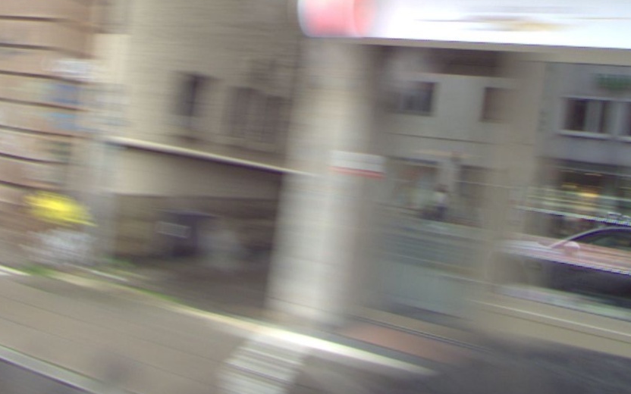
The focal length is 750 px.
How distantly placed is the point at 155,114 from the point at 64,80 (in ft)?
5.26

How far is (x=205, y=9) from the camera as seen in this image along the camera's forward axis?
9.84 metres

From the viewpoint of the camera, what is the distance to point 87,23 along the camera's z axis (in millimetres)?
7963

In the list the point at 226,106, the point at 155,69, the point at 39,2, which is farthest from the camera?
the point at 226,106

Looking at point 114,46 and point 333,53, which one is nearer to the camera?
point 333,53

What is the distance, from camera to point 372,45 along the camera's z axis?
6.42m

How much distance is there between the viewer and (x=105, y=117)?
8.20 m

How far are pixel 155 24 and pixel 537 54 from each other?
16.4 feet

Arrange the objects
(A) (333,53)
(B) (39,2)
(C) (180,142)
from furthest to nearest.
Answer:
(C) (180,142)
(B) (39,2)
(A) (333,53)

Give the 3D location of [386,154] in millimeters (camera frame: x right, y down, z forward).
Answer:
(655, -380, 7003)

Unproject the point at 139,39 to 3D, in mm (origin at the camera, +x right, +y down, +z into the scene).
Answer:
(-2125, -1829, 8821)

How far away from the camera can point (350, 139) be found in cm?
666

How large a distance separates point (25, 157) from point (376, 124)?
3731mm

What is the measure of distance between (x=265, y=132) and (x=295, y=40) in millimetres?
1539

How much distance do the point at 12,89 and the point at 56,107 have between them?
572 millimetres

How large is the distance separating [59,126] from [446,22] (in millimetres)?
4256

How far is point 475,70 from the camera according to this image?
663 cm

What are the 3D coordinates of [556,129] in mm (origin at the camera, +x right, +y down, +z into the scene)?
(3798, -1033, 12065)

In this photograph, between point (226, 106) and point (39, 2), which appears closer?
point (39, 2)

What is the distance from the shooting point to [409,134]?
25.8ft

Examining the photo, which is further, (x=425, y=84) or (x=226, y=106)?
(x=226, y=106)

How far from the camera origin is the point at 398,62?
692cm

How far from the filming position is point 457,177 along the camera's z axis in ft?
29.1
